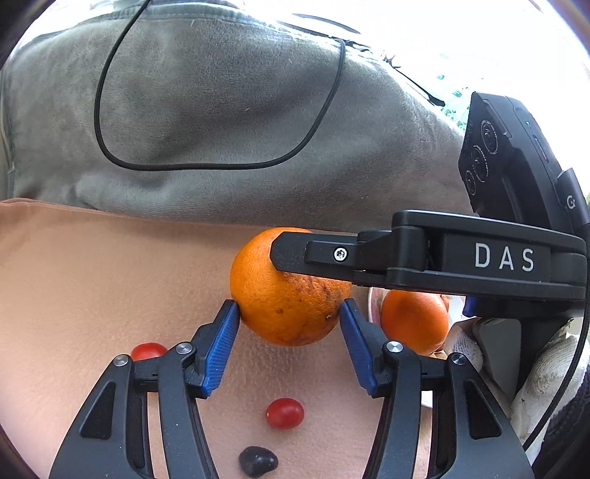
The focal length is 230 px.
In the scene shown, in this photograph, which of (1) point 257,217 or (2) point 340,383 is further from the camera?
(1) point 257,217

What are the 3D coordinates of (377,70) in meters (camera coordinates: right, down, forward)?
(0.069, -0.139, 0.131)

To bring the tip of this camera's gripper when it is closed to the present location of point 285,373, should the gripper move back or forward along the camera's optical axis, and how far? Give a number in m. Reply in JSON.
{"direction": "forward", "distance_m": 0.019}

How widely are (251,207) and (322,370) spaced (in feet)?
0.480

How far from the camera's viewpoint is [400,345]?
0.231 ft

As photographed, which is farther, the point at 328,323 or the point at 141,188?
the point at 141,188

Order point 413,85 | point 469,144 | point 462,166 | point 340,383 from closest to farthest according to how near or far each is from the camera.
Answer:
point 469,144 < point 462,166 < point 340,383 < point 413,85

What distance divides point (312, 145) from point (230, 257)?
11.9 centimetres

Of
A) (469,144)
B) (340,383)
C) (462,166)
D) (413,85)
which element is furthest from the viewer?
(413,85)

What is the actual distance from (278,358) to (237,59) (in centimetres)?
21.0

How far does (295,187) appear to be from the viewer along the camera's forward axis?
6.89 inches

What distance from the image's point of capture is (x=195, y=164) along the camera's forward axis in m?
0.119

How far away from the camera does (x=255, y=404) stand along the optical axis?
0.127 metres

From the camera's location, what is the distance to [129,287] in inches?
5.69

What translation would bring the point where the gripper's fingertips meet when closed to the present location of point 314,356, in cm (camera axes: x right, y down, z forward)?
(1.9, 5.5, 3.6)

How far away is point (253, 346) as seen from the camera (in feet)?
0.513

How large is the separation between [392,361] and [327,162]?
147 mm

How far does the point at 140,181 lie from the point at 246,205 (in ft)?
0.322

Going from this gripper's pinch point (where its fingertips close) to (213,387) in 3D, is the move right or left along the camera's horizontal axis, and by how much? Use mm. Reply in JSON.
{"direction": "left", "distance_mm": 27}

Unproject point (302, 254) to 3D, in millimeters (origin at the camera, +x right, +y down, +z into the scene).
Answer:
(5, 4, 93)

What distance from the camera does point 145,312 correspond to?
0.456 ft

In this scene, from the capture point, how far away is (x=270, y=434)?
0.376ft

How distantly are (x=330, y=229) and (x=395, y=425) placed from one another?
0.717ft

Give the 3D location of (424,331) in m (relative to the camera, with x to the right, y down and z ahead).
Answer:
(0.109, 0.071, 0.153)

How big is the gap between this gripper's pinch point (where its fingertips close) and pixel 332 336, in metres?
0.079

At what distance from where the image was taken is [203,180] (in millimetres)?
164

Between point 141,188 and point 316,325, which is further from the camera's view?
point 141,188
